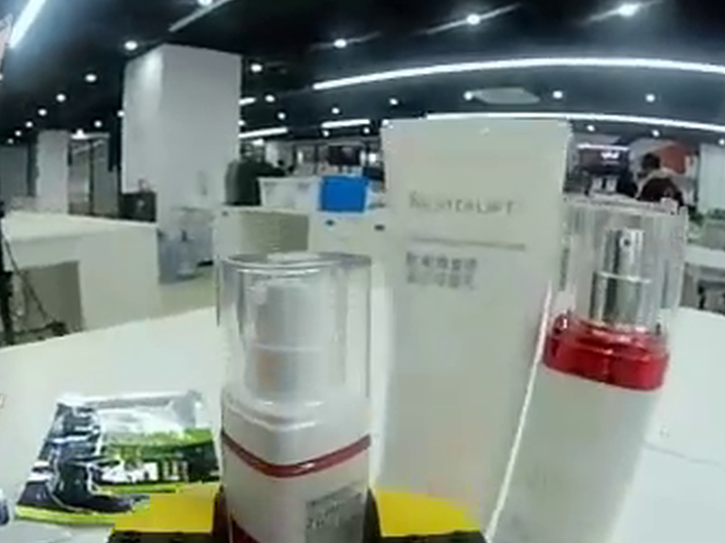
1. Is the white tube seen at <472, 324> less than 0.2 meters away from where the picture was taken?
yep
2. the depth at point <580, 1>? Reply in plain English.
About 3.145 meters.
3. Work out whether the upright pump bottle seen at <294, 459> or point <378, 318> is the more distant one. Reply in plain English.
Point <378, 318> is more distant.
